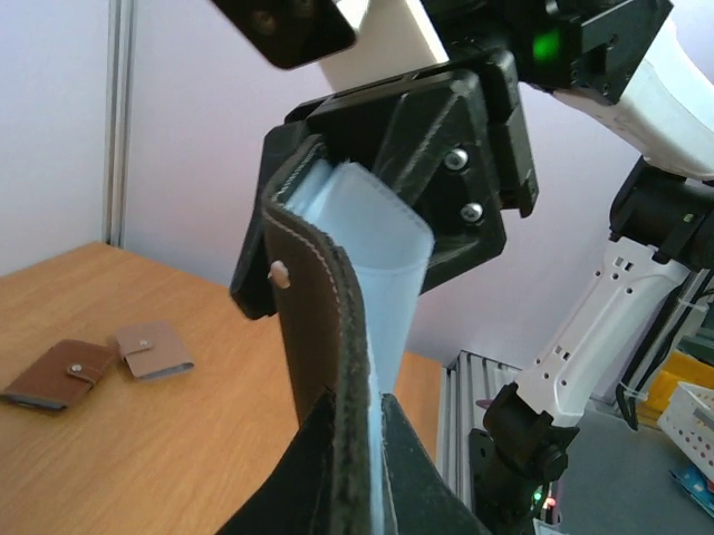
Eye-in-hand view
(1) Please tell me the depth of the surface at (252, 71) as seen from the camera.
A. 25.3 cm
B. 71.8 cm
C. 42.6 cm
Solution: B
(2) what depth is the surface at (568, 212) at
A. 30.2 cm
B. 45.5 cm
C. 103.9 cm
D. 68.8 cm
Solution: D
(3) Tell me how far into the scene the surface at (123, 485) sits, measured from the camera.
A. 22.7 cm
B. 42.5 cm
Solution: B
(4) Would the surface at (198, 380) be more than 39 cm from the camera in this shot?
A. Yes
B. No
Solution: A
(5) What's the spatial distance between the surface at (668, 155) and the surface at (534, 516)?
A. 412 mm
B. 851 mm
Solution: A
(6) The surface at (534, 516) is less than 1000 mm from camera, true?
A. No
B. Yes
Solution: B
